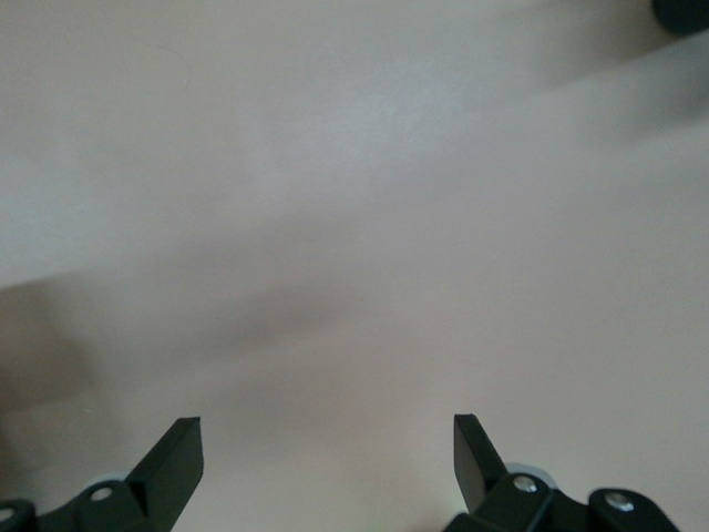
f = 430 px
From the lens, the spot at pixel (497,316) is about 607 mm away.
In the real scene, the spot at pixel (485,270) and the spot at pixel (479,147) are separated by 165 mm, point to point.
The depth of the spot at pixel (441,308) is 600 mm.
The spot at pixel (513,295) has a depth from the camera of 601 mm.
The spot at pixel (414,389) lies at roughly 626 mm from the camera.
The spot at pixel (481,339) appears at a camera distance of 614 mm.
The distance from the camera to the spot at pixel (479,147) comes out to 553 mm.
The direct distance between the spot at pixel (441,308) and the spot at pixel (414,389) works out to 128 mm.
